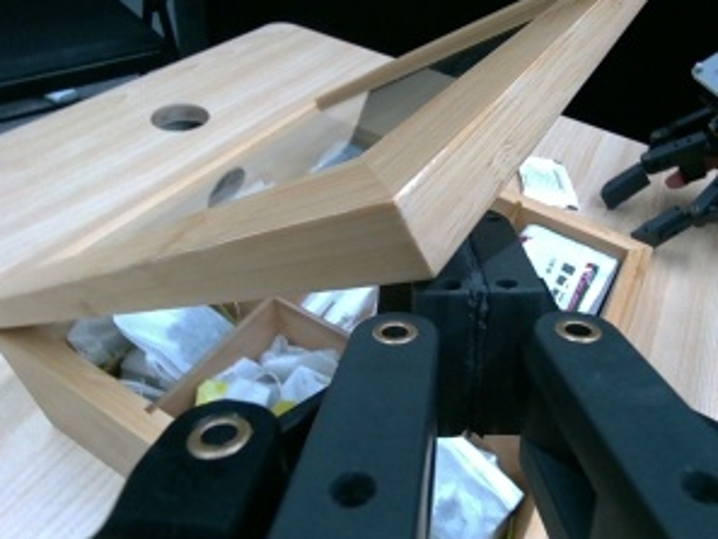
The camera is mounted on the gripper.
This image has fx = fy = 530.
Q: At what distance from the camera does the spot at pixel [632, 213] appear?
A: around 425 mm
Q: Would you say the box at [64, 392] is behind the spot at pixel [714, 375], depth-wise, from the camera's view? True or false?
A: false
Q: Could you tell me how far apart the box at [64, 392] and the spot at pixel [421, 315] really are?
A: around 190 mm
